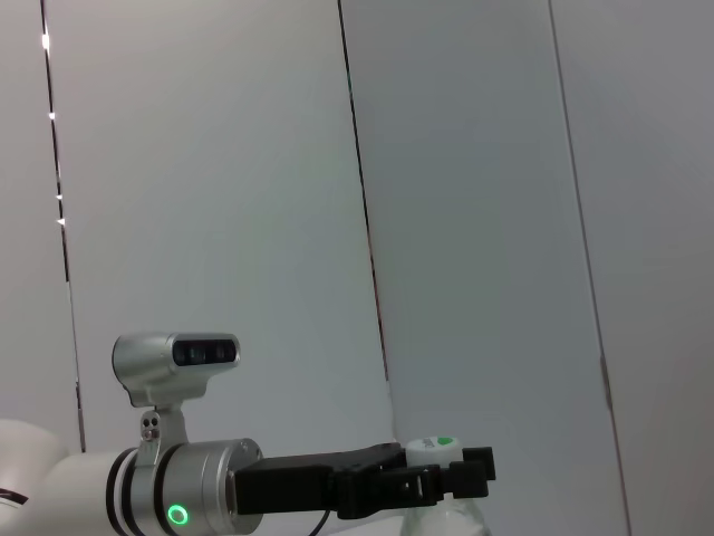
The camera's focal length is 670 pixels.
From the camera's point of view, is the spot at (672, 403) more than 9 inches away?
Yes
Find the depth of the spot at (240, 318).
Maybe 87.0 centimetres.
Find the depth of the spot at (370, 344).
Estimated at 95.4 centimetres.
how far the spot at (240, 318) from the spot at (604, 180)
Somewhere around 48.2 centimetres.
